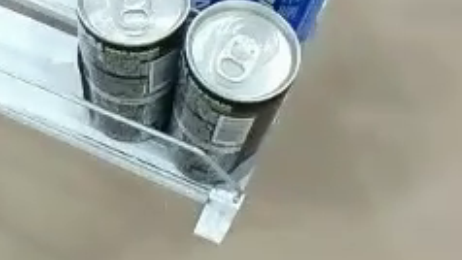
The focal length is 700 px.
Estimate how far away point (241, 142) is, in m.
0.34
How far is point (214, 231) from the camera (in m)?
0.40
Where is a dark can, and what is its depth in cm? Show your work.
Pixel: (239, 51)
Opposite edges: (183, 55), (277, 106)
Size in pixels = sqrt((277 - 183)^2 + (106 - 55)^2) = 107 px
Physical size: about 4.7 cm
Depth = focal length * physical size / size in pixels = 700 * 4.7 / 107 = 30.7 cm
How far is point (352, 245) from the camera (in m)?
0.41
